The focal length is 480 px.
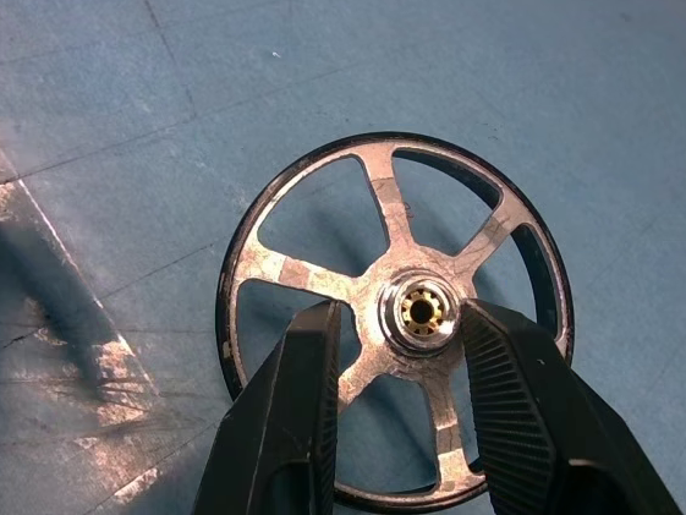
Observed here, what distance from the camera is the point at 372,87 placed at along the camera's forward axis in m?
0.198

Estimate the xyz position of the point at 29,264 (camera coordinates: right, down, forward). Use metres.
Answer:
(-0.080, 0.002, 0.122)

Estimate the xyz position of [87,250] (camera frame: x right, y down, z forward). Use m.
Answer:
(-0.068, -0.002, 0.127)

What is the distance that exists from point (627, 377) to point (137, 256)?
0.175 meters

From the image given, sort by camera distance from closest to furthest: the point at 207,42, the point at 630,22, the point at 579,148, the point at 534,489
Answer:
the point at 534,489, the point at 207,42, the point at 579,148, the point at 630,22

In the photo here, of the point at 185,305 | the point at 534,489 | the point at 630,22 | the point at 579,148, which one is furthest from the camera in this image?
the point at 630,22

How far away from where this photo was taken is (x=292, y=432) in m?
0.063

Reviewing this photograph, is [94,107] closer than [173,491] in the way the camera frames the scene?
No

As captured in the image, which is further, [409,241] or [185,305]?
[185,305]

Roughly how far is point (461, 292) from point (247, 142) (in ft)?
0.315

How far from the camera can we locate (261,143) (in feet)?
0.541

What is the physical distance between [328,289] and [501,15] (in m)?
0.211

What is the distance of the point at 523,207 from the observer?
0.111m

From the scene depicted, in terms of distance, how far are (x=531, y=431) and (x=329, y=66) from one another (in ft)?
0.547

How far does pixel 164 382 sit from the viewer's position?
120mm

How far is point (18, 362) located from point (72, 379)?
1.3 cm

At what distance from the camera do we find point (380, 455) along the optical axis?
0.409 feet

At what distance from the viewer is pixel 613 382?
173 millimetres

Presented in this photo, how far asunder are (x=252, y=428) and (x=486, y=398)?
0.135 ft

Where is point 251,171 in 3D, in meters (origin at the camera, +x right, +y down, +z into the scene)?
(-0.030, -0.028, 0.159)

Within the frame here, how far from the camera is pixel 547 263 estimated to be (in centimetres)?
11.3

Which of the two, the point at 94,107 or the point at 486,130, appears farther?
the point at 486,130

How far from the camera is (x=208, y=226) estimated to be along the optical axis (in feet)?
0.472
